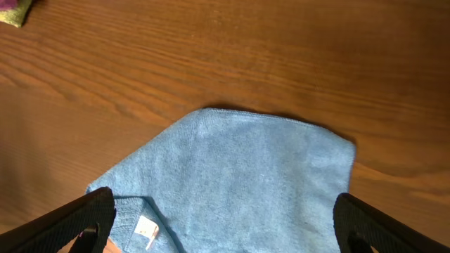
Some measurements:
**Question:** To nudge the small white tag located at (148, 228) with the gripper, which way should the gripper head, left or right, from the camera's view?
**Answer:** left

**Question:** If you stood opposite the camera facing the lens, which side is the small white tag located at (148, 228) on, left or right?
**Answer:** right

